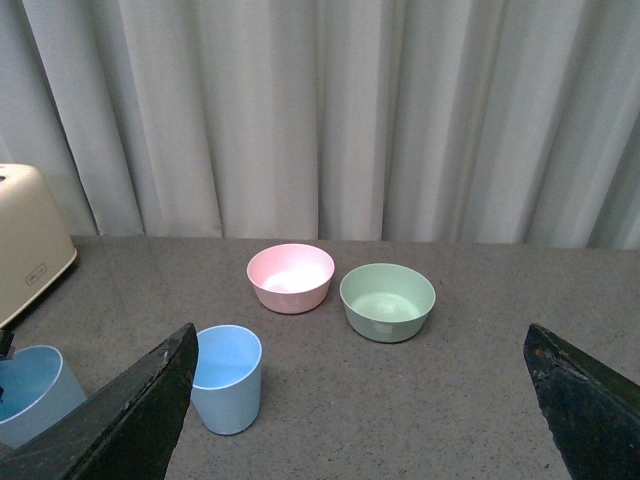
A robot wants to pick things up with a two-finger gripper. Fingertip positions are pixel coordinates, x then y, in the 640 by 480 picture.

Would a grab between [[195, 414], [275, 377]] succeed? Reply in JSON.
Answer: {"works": true}

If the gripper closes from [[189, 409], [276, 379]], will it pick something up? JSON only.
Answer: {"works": true}

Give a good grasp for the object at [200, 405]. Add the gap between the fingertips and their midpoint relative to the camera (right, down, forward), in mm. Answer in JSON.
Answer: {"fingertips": [[184, 417], [281, 385]], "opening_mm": 88, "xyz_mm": [-77, 140, 357]}

